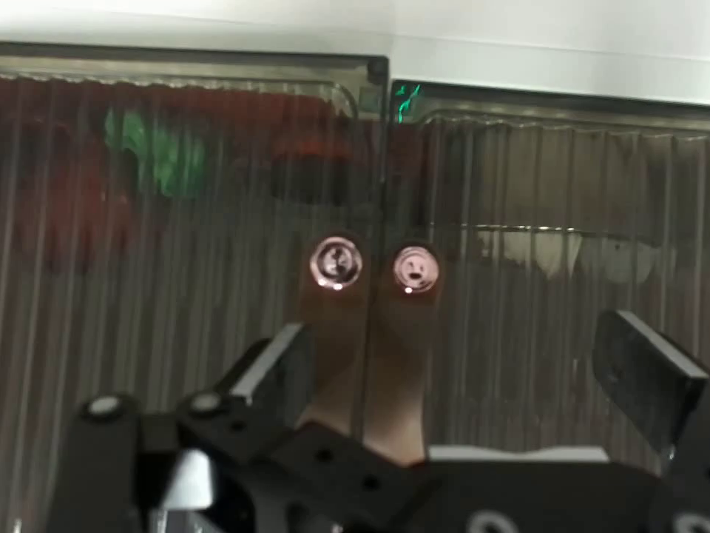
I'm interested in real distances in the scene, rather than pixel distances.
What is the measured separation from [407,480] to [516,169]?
0.475ft

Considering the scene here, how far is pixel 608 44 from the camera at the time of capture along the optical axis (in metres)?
0.193

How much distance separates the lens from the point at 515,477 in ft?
0.298

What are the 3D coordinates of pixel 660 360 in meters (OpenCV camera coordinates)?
(0.073, 0.022, 0.130)

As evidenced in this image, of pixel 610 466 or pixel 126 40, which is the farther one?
pixel 126 40

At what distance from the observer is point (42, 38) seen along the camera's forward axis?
193 mm

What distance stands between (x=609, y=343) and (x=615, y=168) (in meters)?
0.077

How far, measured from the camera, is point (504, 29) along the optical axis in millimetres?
192

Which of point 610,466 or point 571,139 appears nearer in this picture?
point 610,466

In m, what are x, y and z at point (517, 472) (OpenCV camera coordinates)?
(0.027, 0.035, 0.092)

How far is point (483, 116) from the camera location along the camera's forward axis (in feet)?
0.654

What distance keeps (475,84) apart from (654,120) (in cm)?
6.7

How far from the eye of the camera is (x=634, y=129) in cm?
20.1

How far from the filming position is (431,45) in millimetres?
193

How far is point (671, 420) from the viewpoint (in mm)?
128

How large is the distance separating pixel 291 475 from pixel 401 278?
98 mm

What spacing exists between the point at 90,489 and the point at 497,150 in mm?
167

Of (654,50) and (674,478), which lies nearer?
(674,478)

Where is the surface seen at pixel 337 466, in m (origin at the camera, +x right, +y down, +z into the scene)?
(-0.003, 0.032, 0.086)

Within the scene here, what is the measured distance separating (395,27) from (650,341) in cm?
13.0

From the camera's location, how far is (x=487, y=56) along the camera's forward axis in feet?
0.638
